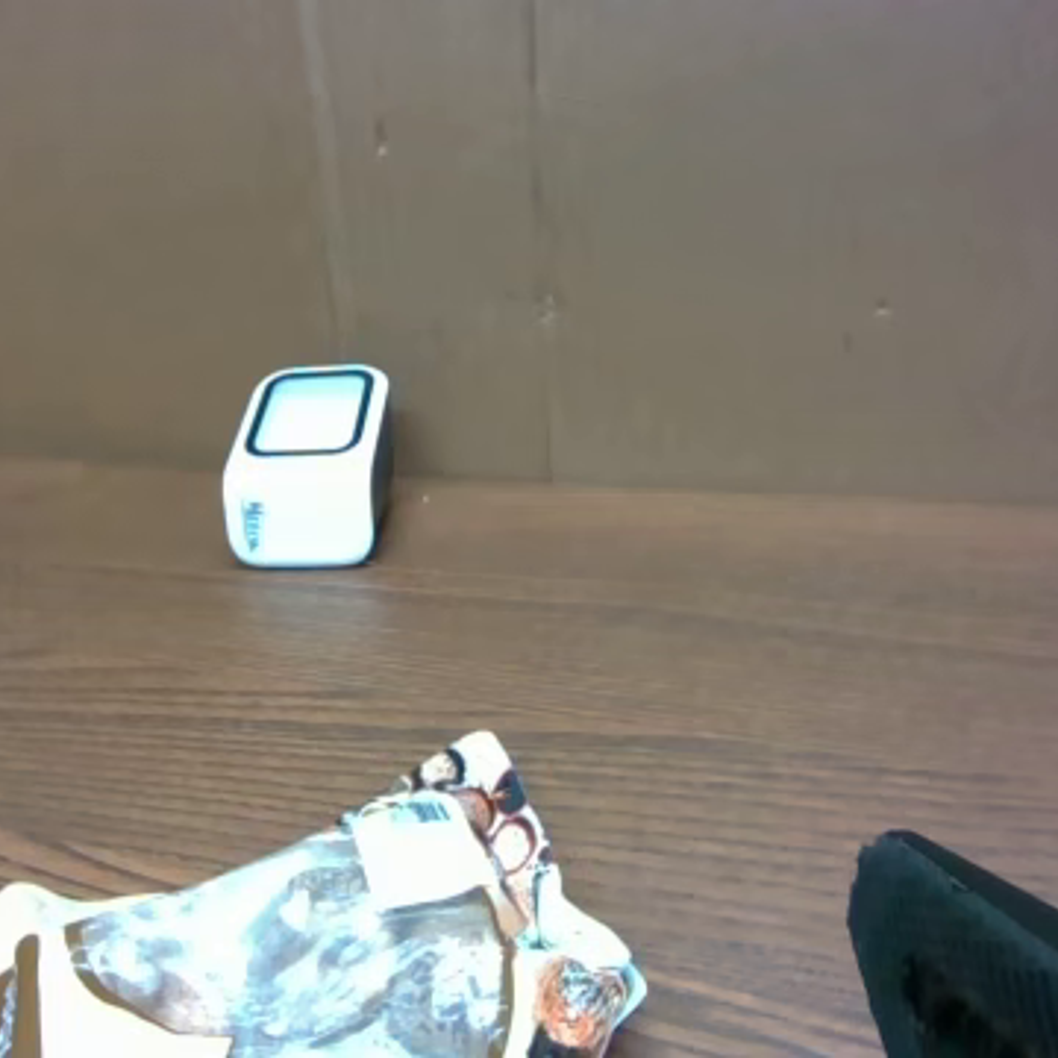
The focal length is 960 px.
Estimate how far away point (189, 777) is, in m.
0.403
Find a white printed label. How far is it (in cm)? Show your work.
Pixel: (421, 850)
Edge pixels: (365, 866), (474, 833)
Size in pixels = √((474 - 365)² + (866 - 833)²) = 114 px
Real size ≈ 3.7 cm
Distance = focal length · real size / size in pixels = 960 · 3.7 / 114 = 31.2 cm
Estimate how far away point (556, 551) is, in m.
0.556
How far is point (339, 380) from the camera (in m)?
0.610
